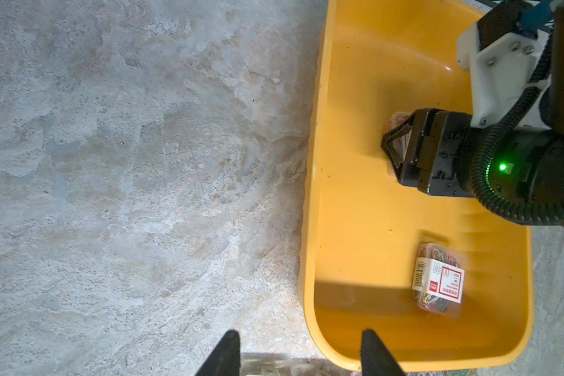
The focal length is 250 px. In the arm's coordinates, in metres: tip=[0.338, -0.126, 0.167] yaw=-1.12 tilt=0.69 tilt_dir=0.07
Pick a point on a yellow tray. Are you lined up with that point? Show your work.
Yellow tray: pixel (389, 69)
Going straight down, the gripper lands at: (251, 280)
Error right in the image ≈ 0.168 m
Error up in the image ≈ 0.240 m
Image right, in the arm's axes = (cos(yaw), sin(yaw)) = (cos(-1.12), sin(-1.12)) = (0.436, -0.900)
Image up, in the arm's axes = (-sin(yaw), cos(yaw)) = (0.900, 0.436)
Move = error right · image right + error up · image up = 0.168 · (0.436, -0.900) + 0.240 · (0.900, 0.436) = (0.289, -0.047) m
Target = tip + move = (0.338, -0.126) + (0.289, -0.047) = (0.627, -0.173) m
Length of the move = √(0.289² + (-0.047)²) = 0.293 m
Lined up (within 0.02 m)? 0.293 ≥ 0.02, so no
